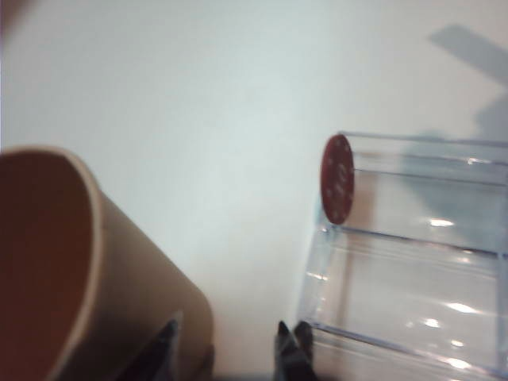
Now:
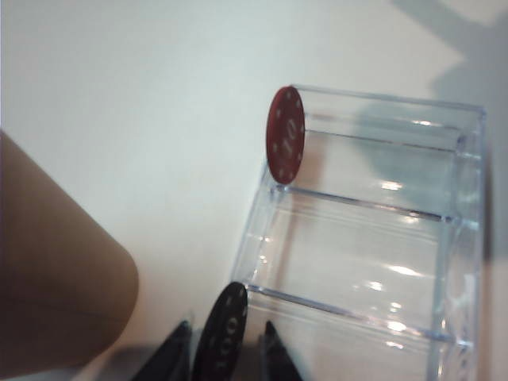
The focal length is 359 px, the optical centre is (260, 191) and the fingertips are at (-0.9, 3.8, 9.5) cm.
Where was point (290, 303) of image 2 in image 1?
[353, 341]
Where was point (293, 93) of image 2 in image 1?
[341, 139]
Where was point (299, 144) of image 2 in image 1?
[350, 184]
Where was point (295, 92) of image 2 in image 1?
[343, 138]
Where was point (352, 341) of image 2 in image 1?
[416, 378]
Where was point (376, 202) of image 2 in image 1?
[430, 240]
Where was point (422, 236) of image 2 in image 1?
[479, 272]
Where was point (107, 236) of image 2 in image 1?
[185, 278]
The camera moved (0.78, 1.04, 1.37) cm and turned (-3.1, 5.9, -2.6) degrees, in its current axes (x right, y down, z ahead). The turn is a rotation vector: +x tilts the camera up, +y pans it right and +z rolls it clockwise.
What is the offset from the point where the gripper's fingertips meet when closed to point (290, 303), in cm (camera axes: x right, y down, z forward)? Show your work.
In image 1: (353, 341)
Lens distortion: small
Without the rotation = (353, 341) rotated by (3.1, -5.9, 2.6) degrees = (307, 319)
Disparity in x = 307 - 290 = 17 px
Pixels from centre = 307 - 260 = 47 px
Depth = (focal length · move right - pixels from centre · move ahead) / disparity = (359 · 0.78 - 47 · 1.37) / 17 = (280.02 - 64.39) / 17 = 215.63 / 17 = 12.7 cm
Right of the camera = (x - centre x) · depth / focal length = (290 - 260) · 12.7 / 359 = 1.1 cm
Down from the camera = (y - centre y) · depth / focal length = (303 - 191) · 12.7 / 359 = 4.0 cm
From the fingertips = (right, down, depth) - fingertips = (1.1, 4.0, 12.7) - (-0.9, 3.8, 9.5) = (2.0, 0.2, 3.2) cm
Between the fingers? no
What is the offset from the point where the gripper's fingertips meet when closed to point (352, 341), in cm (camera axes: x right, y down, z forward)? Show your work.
In image 1: (416, 378)
Lens distortion: small, but the parallax is too slight for a reliable depth
Estimated depth ≈ 12.7 cm
Right of the camera = (x - centre x) · depth / focal length = (352 - 260) · 12.7 / 359 = 3.3 cm
Down from the camera = (y - centre y) · depth / focal length = (341 - 191) · 12.7 / 359 = 5.3 cm
From the fingertips = (right, down, depth) - fingertips = (3.3, 5.3, 12.7) - (-0.9, 3.8, 9.5) = (4.2, 1.5, 3.2) cm
Between the fingers? no
